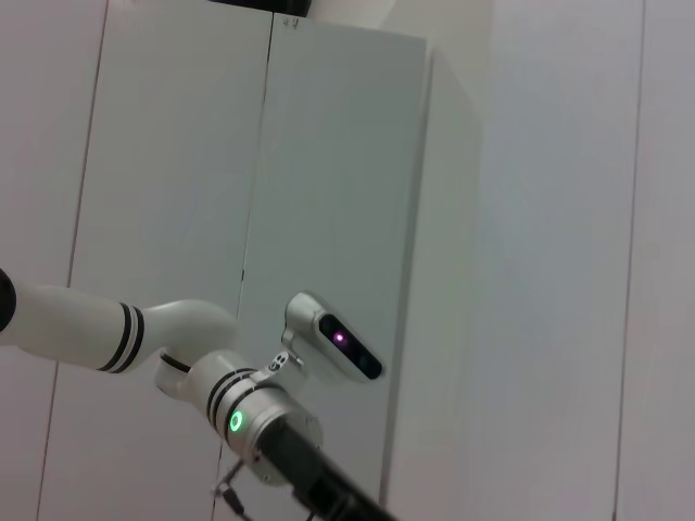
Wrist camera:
Estimate the distance from the camera to pixel (x=319, y=32). (in metres) Answer in JSON. Answer: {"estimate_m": 1.30}
camera to pixel (x=409, y=211) distance pls
(in metres) Answer in JSON. Answer: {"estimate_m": 1.33}
Guess how far pixel (x=126, y=487) is from the lens. (in metres) Answer in JSON. Answer: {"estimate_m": 1.27}
